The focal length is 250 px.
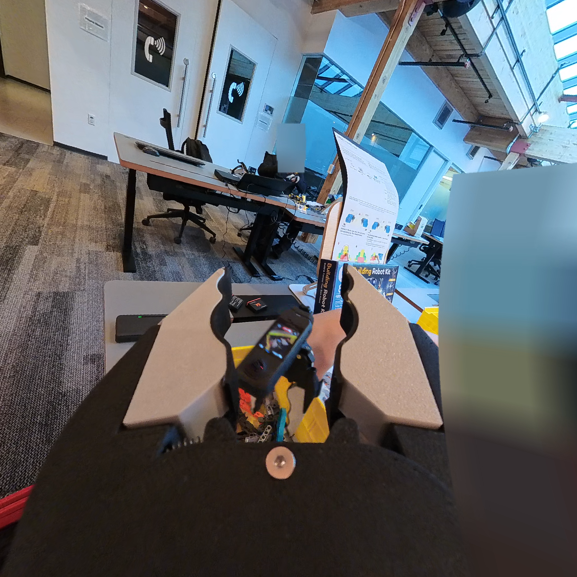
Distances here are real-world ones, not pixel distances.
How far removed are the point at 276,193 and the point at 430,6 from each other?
152.67 inches

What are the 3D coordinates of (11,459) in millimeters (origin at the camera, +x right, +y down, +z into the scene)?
(-874, 540, 787)

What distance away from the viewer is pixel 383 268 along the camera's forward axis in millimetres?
755

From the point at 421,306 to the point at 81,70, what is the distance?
454.4 cm

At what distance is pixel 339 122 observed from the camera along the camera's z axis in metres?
4.361

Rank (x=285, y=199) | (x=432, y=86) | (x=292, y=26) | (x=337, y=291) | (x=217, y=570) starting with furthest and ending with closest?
(x=432, y=86)
(x=292, y=26)
(x=285, y=199)
(x=337, y=291)
(x=217, y=570)

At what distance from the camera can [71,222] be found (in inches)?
78.19

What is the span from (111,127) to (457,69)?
605.3 centimetres

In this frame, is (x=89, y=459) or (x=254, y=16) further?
(x=254, y=16)

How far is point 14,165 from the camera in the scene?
2431 mm

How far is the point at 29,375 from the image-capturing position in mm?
998

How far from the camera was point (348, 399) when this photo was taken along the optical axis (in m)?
0.069

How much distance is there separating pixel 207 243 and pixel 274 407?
7.883 feet

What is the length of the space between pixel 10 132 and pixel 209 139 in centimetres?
239.8

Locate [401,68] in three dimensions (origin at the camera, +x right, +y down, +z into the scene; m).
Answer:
(2.015, -3.890, 4.384)

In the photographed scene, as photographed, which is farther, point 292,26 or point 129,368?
point 292,26

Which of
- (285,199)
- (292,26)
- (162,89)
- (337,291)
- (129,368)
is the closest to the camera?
(129,368)

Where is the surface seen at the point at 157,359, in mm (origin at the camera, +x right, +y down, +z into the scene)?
(-40, 22, 77)

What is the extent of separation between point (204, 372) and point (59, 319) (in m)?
1.631

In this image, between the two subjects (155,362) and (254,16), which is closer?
(155,362)

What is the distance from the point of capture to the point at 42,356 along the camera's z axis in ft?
3.527

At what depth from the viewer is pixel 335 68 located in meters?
3.861

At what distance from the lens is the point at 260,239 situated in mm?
2611
